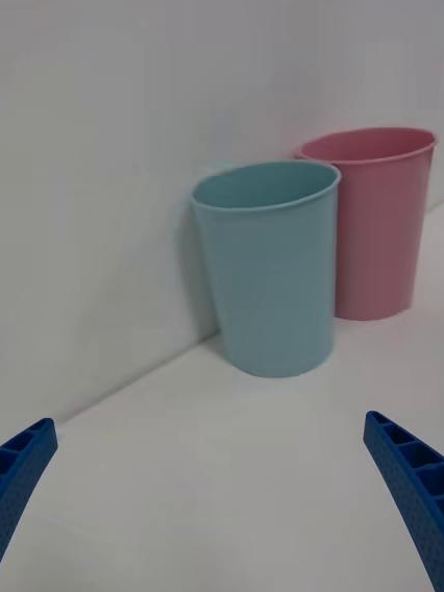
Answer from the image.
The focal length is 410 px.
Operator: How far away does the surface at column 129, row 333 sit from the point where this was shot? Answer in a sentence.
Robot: The camera sees the surface at column 129, row 333 at a depth of 51.8 cm.
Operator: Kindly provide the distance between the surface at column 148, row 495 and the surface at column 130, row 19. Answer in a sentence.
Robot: Taking depth into account, the surface at column 148, row 495 and the surface at column 130, row 19 are 46.2 cm apart.
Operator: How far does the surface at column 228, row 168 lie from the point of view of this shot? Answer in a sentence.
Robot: The depth at the surface at column 228, row 168 is 51.6 cm.
